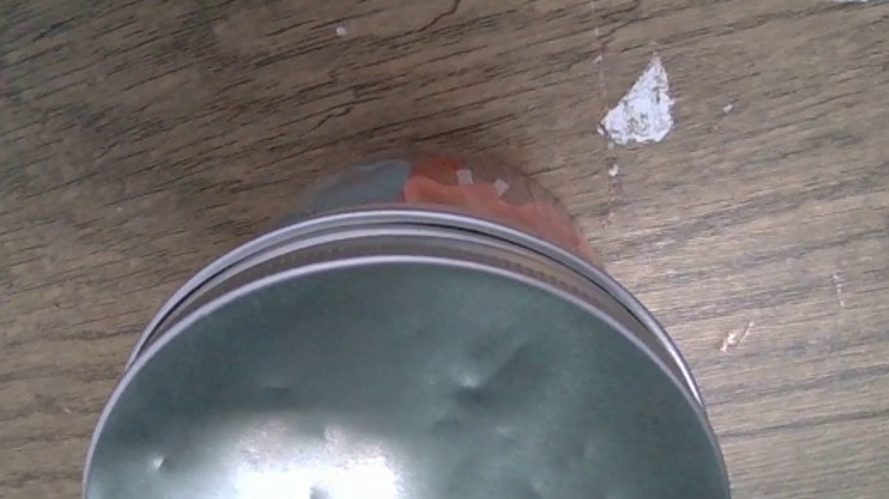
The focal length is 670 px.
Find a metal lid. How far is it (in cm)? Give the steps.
Pixel: (399, 481)
Edges: (86, 477), (724, 477)
Apparent size = 724 - 86 = 638 px
True size ≈ 7.7 cm
Distance from the camera = focal length · true size / apparent size = 670 · 7.7 / 638 = 8.1 cm
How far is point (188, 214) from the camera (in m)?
0.142
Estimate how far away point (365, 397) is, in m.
0.076
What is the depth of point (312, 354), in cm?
7.5
